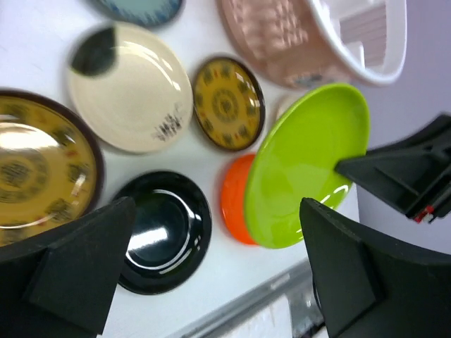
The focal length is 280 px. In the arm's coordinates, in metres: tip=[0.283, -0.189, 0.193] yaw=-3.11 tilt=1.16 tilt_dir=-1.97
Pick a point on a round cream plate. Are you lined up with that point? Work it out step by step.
Round cream plate: pixel (130, 86)
Where the gripper would land if lowered straight down: (94, 202)
Gap right in the picture ≈ 0.033 m
Gap up in the picture ≈ 0.139 m
Picture right, in the arm's axes = (cos(yaw), sin(yaw)) = (cos(-3.11), sin(-3.11)) = (-1.000, -0.032)
Picture up, in the arm's axes = (-sin(yaw), cos(yaw)) = (0.032, -1.000)
Move = gap right * picture right + gap up * picture up = 0.033 * (-1.000, -0.032) + 0.139 * (0.032, -1.000) = (-0.029, -0.140) m
New position = tip + move = (0.283, -0.189) + (-0.029, -0.140) = (0.254, -0.329) m
Distance to move = sqrt((-0.029)^2 + (-0.140)^2) = 0.143 m
Lined up (within 0.02 m)? 0.143 >= 0.02, so no
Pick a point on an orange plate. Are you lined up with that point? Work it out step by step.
Orange plate: pixel (234, 184)
Where the gripper would land if lowered straight down: (94, 202)
Gap right in the picture ≈ 0.188 m
Gap up in the picture ≈ 0.025 m
Picture right, in the arm's axes = (cos(yaw), sin(yaw)) = (cos(-3.11), sin(-3.11)) = (-1.000, -0.032)
Picture up, in the arm's axes = (-sin(yaw), cos(yaw)) = (0.032, -1.000)
Move = gap right * picture right + gap up * picture up = 0.188 * (-1.000, -0.032) + 0.025 * (0.032, -1.000) = (-0.187, -0.031) m
New position = tip + move = (0.283, -0.189) + (-0.187, -0.031) = (0.096, -0.220) m
Distance to move = sqrt((-0.187)^2 + (-0.031)^2) = 0.190 m
Lined up (within 0.02 m)? 0.190 >= 0.02, so no
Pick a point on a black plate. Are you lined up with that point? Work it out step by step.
Black plate: pixel (171, 236)
Where the gripper would land if lowered straight down: (94, 202)
Gap right in the picture ≈ 0.095 m
Gap up in the picture ≈ -0.044 m
Picture right, in the arm's axes = (cos(yaw), sin(yaw)) = (cos(-3.11), sin(-3.11)) = (-1.000, -0.032)
Picture up, in the arm's axes = (-sin(yaw), cos(yaw)) = (0.032, -1.000)
Move = gap right * picture right + gap up * picture up = 0.095 * (-1.000, -0.032) + (-0.044) * (0.032, -1.000) = (-0.096, 0.041) m
New position = tip + move = (0.283, -0.189) + (-0.096, 0.041) = (0.187, -0.148) m
Distance to move = sqrt((-0.096)^2 + 0.041^2) = 0.104 m
Lined up (within 0.02 m)? 0.104 >= 0.02, so no
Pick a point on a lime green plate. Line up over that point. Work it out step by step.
Lime green plate: pixel (323, 129)
Where the gripper would land if lowered straight down: (94, 202)
Gap right in the picture ≈ 0.122 m
Gap up in the picture ≈ 0.062 m
Picture right, in the arm's axes = (cos(yaw), sin(yaw)) = (cos(-3.11), sin(-3.11)) = (-1.000, -0.032)
Picture up, in the arm's axes = (-sin(yaw), cos(yaw)) = (0.032, -1.000)
Move = gap right * picture right + gap up * picture up = 0.122 * (-1.000, -0.032) + 0.062 * (0.032, -1.000) = (-0.120, -0.066) m
New position = tip + move = (0.283, -0.189) + (-0.120, -0.066) = (0.163, -0.255) m
Distance to move = sqrt((-0.120)^2 + (-0.066)^2) = 0.137 m
Lined up before the move (within 0.02 m)? 0.137 >= 0.02, so no
